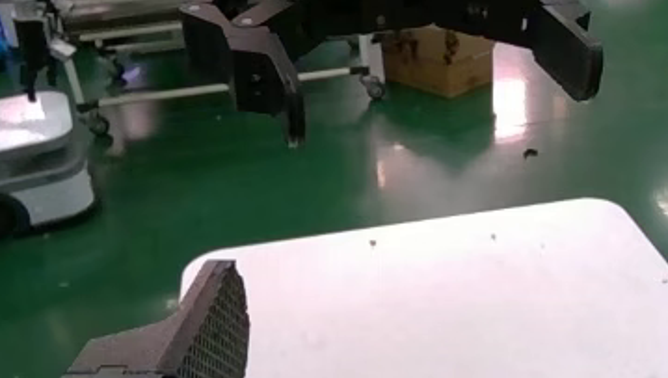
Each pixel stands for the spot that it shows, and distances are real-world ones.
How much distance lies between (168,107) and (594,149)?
1.39 metres

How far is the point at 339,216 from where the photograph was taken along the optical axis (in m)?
2.04

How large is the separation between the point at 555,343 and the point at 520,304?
6.7 centimetres

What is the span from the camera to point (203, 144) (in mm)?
2506

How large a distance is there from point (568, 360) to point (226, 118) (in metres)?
2.01

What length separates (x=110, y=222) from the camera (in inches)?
85.87

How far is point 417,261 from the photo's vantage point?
90.6 centimetres

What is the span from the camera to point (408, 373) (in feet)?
2.46

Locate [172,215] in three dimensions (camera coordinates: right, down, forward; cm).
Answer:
(-40.8, 7.1, 217.1)

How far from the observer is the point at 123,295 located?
190.1 cm

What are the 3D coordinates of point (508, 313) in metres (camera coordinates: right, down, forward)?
(0.180, 0.128, 0.813)

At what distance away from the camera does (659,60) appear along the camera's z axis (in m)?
2.63

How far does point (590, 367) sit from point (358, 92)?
1967 millimetres

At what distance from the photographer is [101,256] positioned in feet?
6.73

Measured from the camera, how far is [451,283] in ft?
2.83

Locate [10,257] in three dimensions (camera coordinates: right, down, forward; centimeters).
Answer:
(-77.5, 17.2, 208.7)

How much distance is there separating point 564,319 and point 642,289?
0.10m

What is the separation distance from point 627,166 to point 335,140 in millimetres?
825
